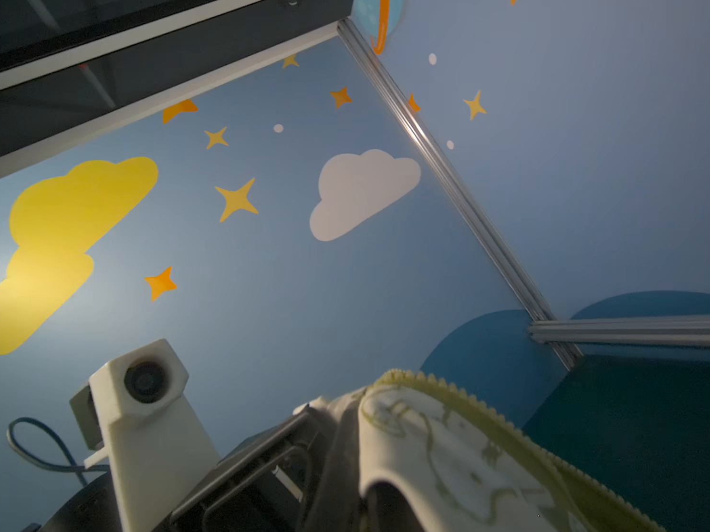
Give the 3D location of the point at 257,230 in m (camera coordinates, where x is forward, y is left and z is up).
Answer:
(0.680, 0.207, 0.073)

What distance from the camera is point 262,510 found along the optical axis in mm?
126

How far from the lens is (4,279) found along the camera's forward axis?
0.571 m

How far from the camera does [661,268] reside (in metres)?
0.514

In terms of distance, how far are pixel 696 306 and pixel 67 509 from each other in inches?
29.54

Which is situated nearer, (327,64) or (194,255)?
(194,255)

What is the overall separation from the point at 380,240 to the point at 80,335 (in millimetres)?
592

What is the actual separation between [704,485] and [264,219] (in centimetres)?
74.8

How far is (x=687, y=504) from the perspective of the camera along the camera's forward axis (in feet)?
1.287

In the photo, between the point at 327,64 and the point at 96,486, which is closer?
the point at 96,486

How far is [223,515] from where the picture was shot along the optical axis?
5.02 inches

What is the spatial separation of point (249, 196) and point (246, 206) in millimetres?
21

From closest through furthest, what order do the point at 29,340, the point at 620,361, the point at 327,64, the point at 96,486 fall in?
the point at 96,486 < the point at 29,340 < the point at 620,361 < the point at 327,64

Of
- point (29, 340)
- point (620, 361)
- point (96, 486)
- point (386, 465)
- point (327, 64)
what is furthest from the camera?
point (327, 64)

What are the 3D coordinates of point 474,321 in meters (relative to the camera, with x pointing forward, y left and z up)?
(0.749, -0.273, -0.114)

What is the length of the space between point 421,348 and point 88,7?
7.325 feet

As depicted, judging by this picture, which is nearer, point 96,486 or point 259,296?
point 96,486

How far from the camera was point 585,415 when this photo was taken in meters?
0.591

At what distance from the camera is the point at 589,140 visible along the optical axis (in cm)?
49.1

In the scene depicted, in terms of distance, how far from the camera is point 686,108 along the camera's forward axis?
0.380 m

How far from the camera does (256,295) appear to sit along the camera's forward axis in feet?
2.159

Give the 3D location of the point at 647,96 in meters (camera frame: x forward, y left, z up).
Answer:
(0.404, -0.383, 0.209)

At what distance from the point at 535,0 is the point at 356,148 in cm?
42.5
